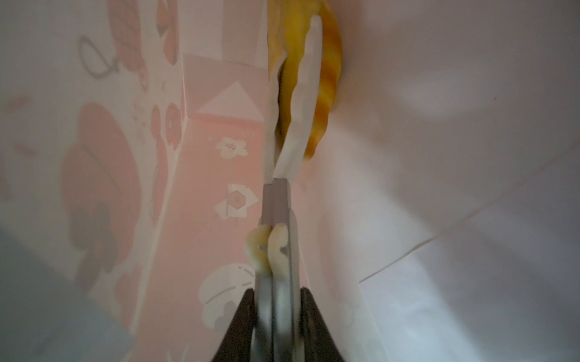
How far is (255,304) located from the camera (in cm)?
7.8

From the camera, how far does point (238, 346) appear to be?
6.2 cm

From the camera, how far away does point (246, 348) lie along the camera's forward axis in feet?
0.21

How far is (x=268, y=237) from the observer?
3.22 inches

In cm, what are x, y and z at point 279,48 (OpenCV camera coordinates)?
(0.1, -7.2, 11.6)

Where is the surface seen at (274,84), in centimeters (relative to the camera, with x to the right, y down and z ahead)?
(-0.2, -5.0, 11.0)

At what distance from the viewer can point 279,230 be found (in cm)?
8.1

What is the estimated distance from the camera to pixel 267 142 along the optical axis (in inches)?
4.10

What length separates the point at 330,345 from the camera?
0.06 metres

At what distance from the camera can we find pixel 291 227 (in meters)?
0.09

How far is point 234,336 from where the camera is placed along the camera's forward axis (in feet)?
0.22

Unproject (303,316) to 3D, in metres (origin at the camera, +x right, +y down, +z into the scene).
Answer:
(0.010, 0.047, 0.075)
